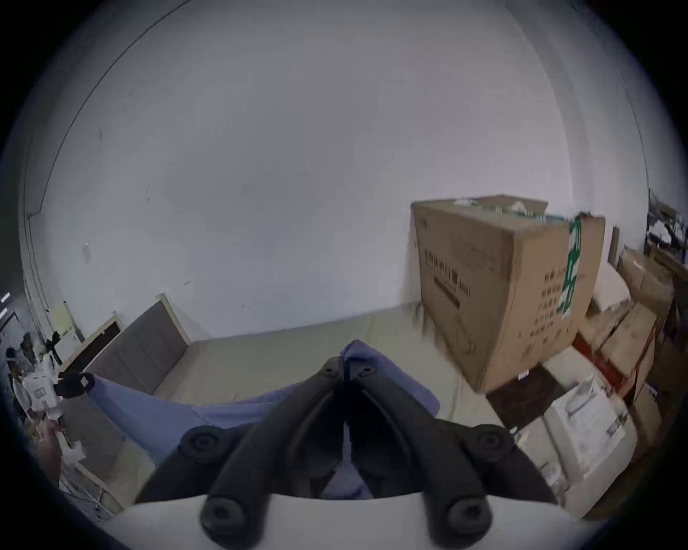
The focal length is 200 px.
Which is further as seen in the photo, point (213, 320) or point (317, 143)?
point (213, 320)

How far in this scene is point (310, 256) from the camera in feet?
3.049

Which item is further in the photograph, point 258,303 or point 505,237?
point 258,303

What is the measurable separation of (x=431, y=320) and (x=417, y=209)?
1.637ft

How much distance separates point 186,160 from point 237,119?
1.084 feet

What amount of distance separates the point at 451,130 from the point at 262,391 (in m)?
1.388

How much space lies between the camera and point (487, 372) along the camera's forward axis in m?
0.438

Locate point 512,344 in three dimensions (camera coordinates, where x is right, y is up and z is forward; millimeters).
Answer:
(443, -182, 395)

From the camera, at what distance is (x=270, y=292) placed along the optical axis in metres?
0.990

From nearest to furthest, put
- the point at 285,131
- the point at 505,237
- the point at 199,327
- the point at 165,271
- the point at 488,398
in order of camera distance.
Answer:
the point at 505,237 → the point at 488,398 → the point at 285,131 → the point at 165,271 → the point at 199,327

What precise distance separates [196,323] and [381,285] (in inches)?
45.66

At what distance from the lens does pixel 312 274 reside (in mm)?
962

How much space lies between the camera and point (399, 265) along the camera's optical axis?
961 millimetres

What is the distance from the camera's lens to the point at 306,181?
79.7 centimetres

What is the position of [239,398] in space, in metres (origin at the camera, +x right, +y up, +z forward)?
(-0.417, -0.490, 0.645)

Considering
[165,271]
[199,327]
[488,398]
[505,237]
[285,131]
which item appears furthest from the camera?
[199,327]

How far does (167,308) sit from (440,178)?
171.7cm

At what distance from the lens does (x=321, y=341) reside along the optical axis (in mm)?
913

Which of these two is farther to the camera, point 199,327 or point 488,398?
point 199,327

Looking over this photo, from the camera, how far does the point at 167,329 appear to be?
0.930 m

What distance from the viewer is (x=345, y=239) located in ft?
2.963

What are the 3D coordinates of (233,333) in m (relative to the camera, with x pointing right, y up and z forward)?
(-0.671, -0.356, 1.089)

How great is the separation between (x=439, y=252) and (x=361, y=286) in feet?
1.414
